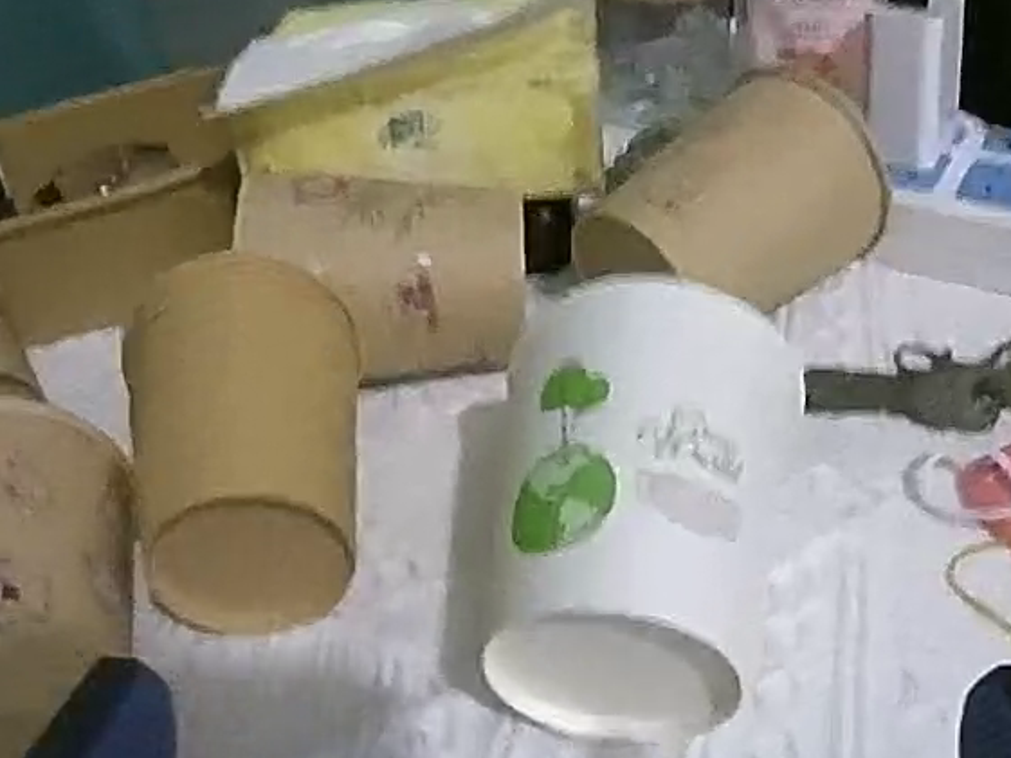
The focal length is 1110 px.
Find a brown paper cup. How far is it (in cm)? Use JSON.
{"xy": [238, 350], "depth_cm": 27.2}
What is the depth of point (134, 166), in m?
0.447
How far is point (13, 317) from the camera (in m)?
0.392
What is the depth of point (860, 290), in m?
0.369
